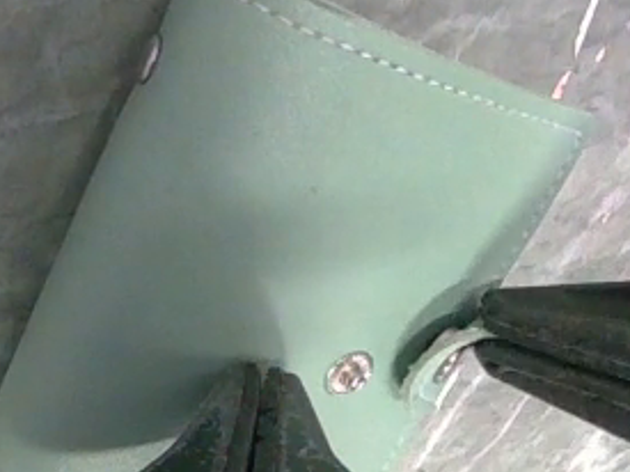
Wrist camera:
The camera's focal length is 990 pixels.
> Which is closest to the camera between the point at (40, 264) and the point at (541, 72)?
A. the point at (541, 72) B. the point at (40, 264)
B.
> Would you say the point at (191, 104) sits under 7 cm away from the camera?
A. Yes B. No
B.
> how far is it the point at (166, 402) to the point at (166, 147)
A. 5.9 cm B. 4.0 cm C. 8.6 cm
B.
> The point at (166, 402) is less than 28 cm from camera, true?
A. No B. Yes
B.
> Report the depth value at the point at (156, 358).
A. 9.6 cm B. 14.6 cm
B.
